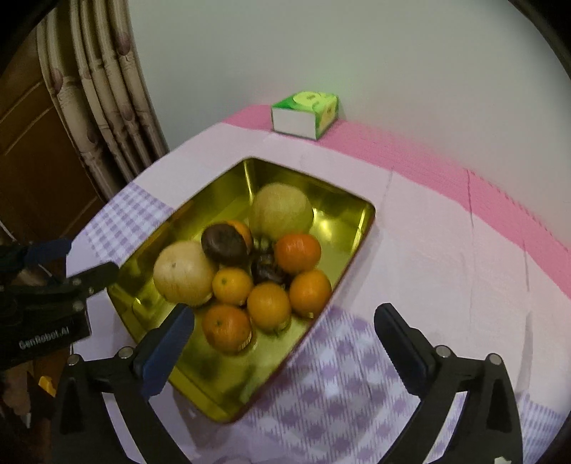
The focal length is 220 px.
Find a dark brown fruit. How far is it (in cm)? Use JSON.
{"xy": [223, 242], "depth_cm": 17.6}
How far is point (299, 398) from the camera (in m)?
0.148
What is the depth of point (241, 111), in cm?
49.3
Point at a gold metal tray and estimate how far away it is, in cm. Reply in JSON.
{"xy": [221, 384], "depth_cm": 15.6}
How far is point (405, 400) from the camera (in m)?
0.135
